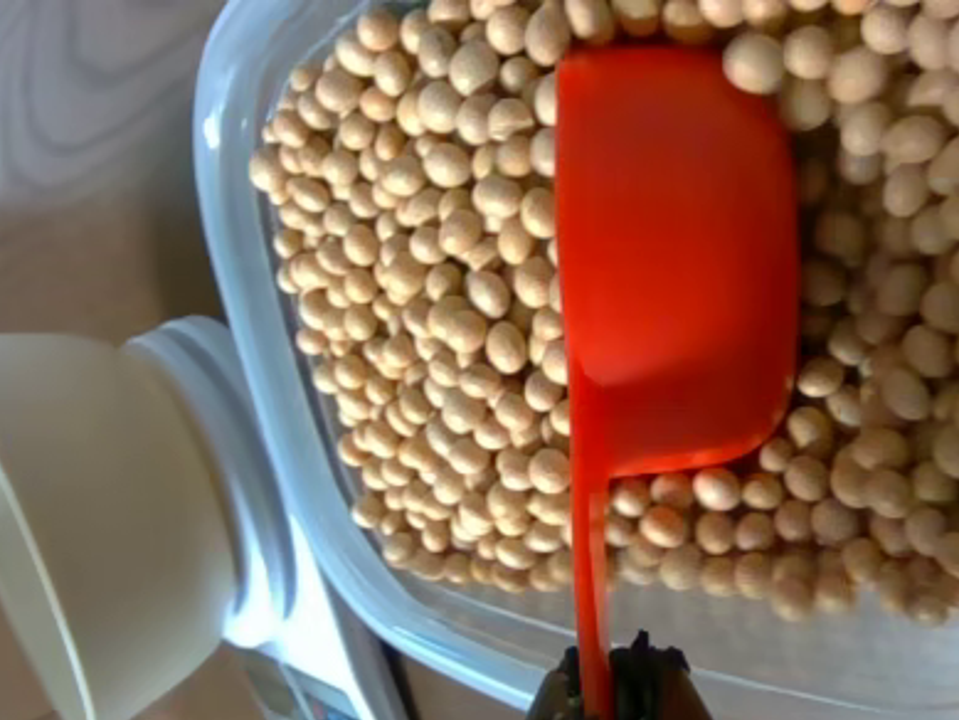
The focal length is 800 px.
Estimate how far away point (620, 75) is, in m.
0.099
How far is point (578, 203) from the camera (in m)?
0.096
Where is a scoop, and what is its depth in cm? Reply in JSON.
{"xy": [671, 146], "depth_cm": 9.7}
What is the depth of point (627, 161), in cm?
9.7
